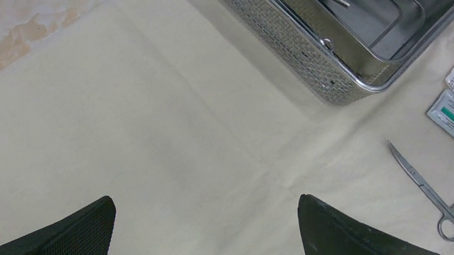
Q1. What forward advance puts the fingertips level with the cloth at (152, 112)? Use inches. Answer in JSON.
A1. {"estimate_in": 7.2}

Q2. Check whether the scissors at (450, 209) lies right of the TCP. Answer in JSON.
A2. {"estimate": true}

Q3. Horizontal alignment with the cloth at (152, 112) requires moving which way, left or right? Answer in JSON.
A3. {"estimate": "left"}

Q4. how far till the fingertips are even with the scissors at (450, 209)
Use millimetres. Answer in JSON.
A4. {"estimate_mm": 112}

